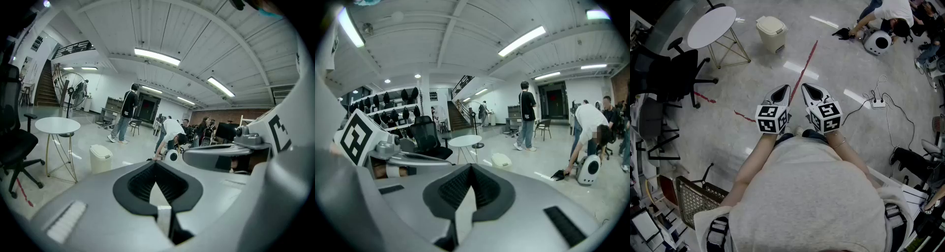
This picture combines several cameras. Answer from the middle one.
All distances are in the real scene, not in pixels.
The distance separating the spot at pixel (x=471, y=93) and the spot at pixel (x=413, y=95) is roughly 441 cm.
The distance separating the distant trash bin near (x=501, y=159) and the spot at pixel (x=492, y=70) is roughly 314 cm.
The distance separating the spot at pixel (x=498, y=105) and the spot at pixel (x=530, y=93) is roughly 296 cm.
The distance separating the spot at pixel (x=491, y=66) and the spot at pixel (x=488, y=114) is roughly 266 cm.
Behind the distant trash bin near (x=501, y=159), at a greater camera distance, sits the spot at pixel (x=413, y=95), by 42 cm.
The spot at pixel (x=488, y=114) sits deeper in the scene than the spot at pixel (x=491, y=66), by 211 cm.
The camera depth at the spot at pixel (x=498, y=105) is 424 cm.
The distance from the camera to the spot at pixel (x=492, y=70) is 258 cm.
